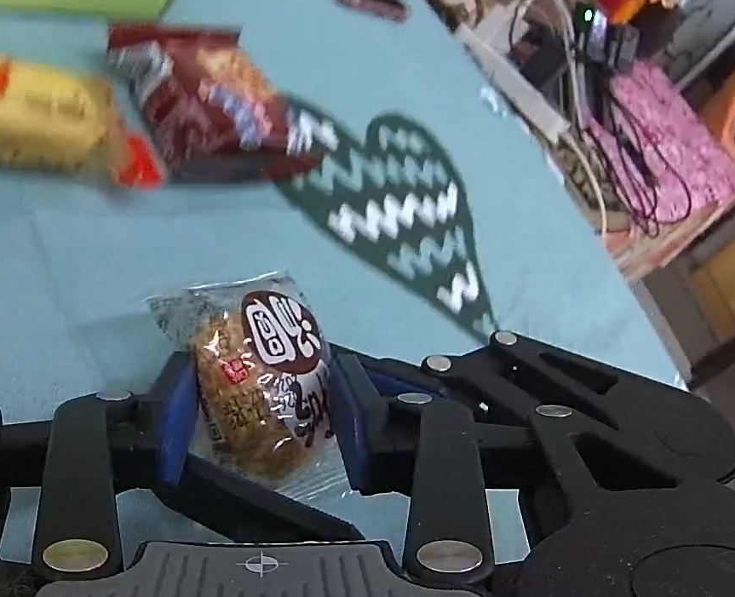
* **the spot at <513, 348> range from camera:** 20.5 cm
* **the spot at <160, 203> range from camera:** 21.8 cm
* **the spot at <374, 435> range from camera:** 10.8 cm
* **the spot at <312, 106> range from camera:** 31.1 cm
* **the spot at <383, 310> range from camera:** 26.5 cm
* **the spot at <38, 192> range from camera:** 18.6 cm
